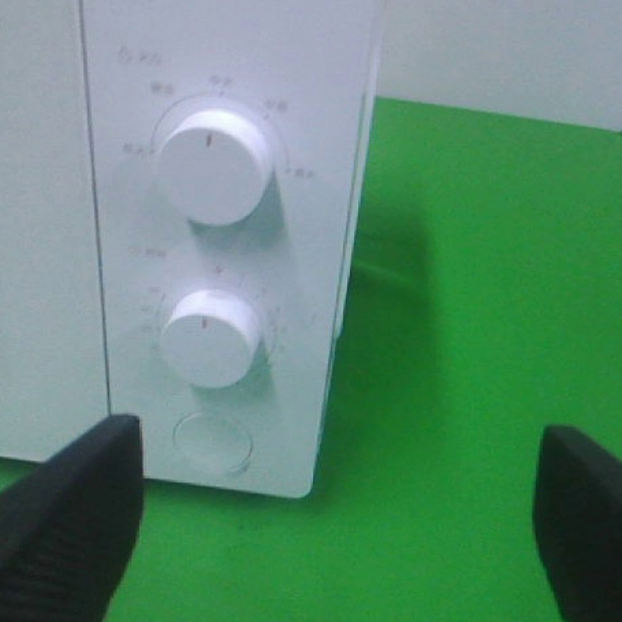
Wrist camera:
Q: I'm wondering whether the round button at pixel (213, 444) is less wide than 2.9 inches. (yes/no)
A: Yes.
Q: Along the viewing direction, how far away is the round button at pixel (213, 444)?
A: Approximately 30.7 centimetres.
